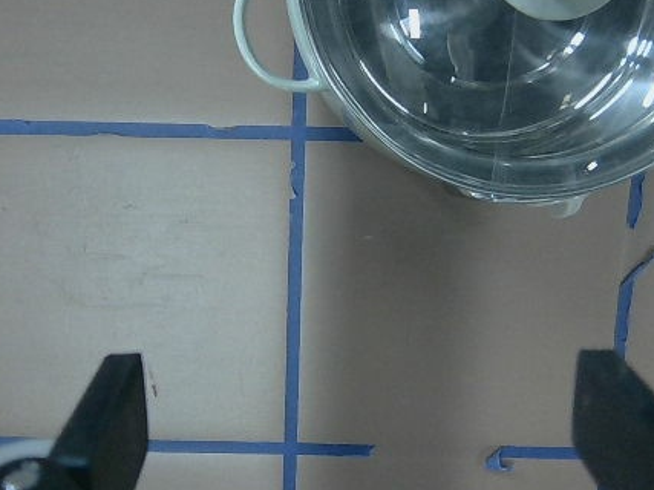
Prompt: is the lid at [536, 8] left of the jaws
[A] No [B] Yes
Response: A

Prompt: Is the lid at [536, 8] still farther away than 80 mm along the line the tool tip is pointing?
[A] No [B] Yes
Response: B

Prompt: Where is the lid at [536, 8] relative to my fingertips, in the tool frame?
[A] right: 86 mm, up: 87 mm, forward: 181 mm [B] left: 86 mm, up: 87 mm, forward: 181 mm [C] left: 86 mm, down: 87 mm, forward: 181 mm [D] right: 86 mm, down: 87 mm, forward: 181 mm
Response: A

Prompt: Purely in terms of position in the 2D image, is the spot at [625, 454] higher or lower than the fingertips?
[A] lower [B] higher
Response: A

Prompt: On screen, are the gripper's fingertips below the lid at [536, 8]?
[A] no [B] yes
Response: B

